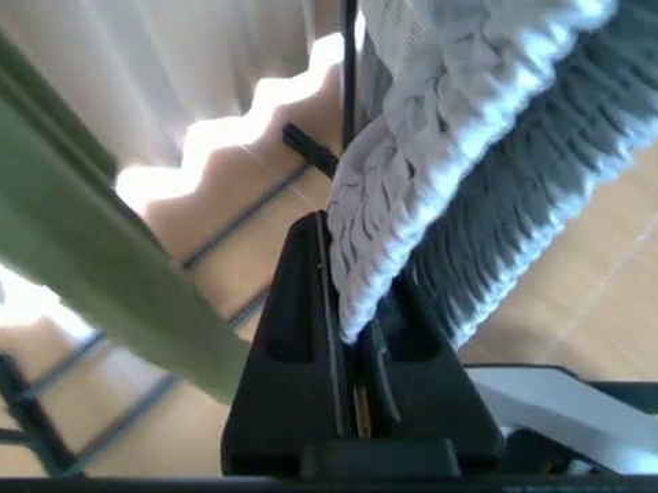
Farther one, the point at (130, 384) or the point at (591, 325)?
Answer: The point at (591, 325)
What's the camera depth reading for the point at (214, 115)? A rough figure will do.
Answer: Roughly 33 inches
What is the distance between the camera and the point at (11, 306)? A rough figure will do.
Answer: Roughly 29 inches
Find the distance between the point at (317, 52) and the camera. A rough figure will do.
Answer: Roughly 36 inches
